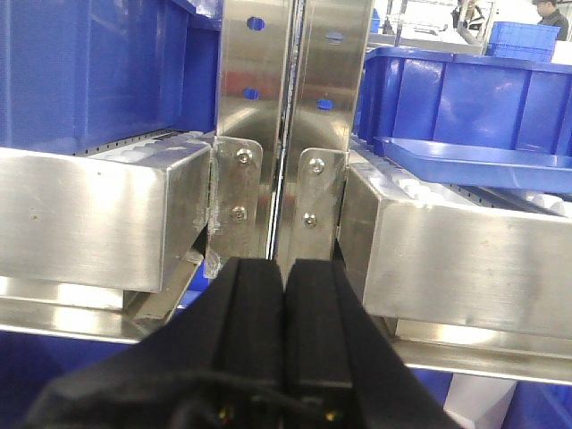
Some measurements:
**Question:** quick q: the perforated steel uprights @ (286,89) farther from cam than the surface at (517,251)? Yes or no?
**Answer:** Yes.

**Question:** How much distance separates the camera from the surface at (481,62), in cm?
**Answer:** About 69.4 centimetres from the camera.

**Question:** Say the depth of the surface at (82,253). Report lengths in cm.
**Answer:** 23.5 centimetres from the camera.

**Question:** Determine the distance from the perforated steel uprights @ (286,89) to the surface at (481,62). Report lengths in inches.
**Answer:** That's roughly 19.5 inches.

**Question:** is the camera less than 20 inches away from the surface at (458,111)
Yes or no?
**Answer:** No.

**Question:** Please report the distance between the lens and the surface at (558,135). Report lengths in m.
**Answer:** Estimated at 0.720 metres.

